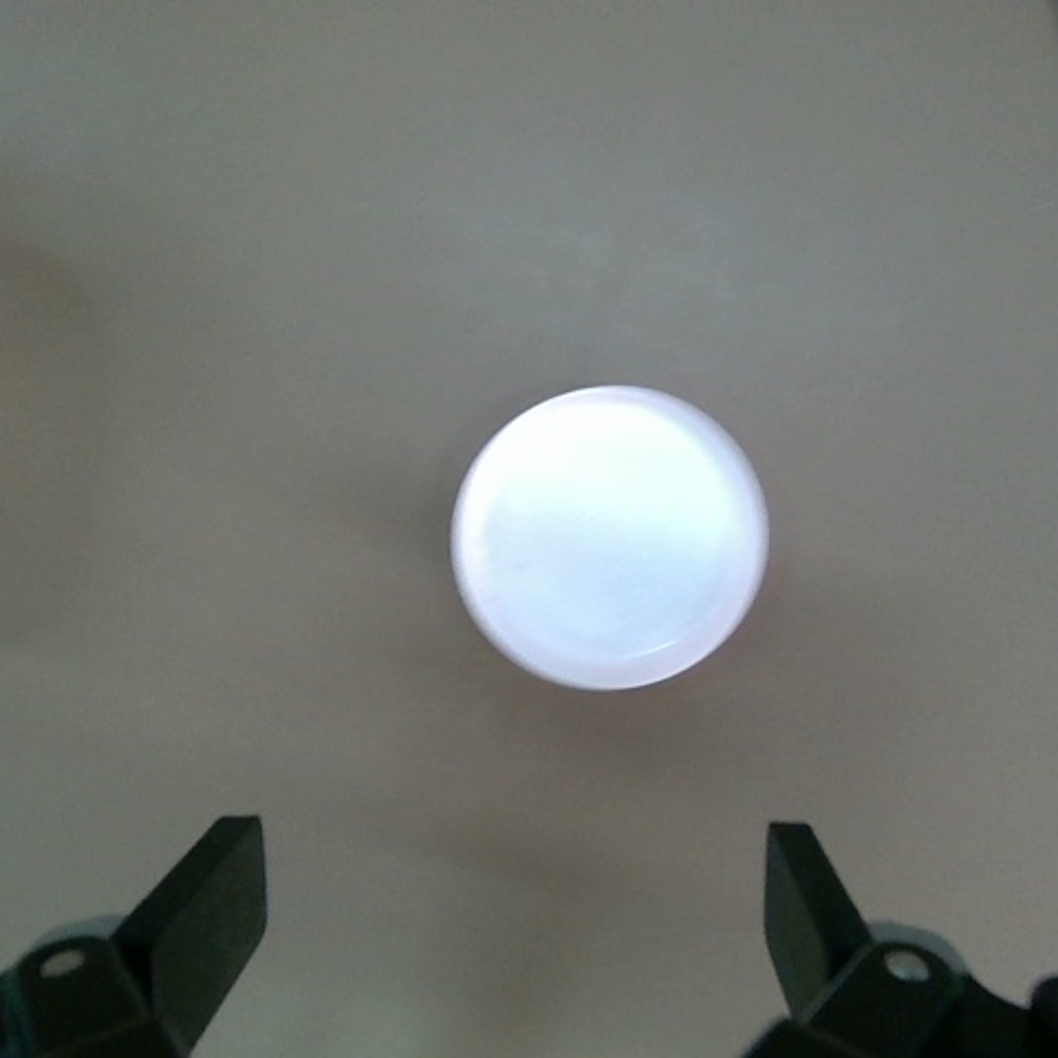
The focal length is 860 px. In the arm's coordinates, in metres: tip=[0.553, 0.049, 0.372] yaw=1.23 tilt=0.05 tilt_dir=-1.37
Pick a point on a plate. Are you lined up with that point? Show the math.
Plate: pixel (609, 541)
Going straight down, the gripper lands at: (582, 544)
Offset right in the image ≈ 0.017 m
Offset up in the image ≈ 0.002 m
Image right, in the arm's axes = (cos(yaw), sin(yaw)) = (cos(1.23), sin(1.23)) = (0.334, 0.942)
Image up, in the arm's axes = (-sin(yaw), cos(yaw)) = (-0.942, 0.334)
Move = offset right * image right + offset up * image up = 0.017 * (0.334, 0.942) + 0.002 * (-0.942, 0.334) = (0.004, 0.017) m
New position = tip + move = (0.553, 0.049) + (0.004, 0.017) = (0.557, 0.066) m
Distance to move = sqrt(0.004^2 + 0.017^2) = 0.017 m
Lined up (within 0.02 m)? 0.017 < 0.02, so yes
